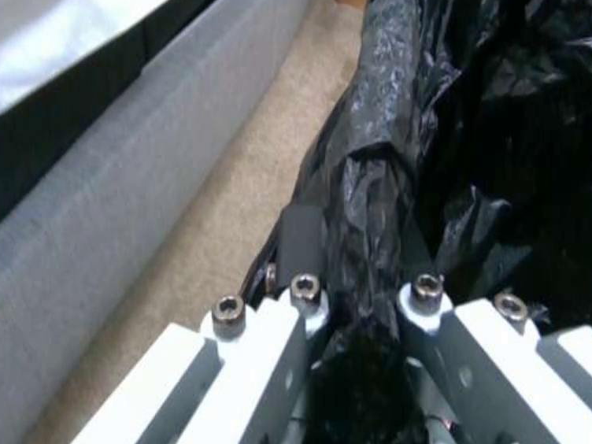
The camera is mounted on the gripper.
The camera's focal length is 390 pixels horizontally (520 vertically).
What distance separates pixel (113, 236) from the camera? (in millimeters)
412 mm.

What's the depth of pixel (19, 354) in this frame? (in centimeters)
34.0 cm.

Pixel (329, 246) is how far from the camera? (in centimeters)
10.4 cm.

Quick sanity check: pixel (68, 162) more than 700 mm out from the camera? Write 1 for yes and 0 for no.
0

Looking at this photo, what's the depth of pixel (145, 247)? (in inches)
19.1 in.

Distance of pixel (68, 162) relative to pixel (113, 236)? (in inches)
3.2 in.

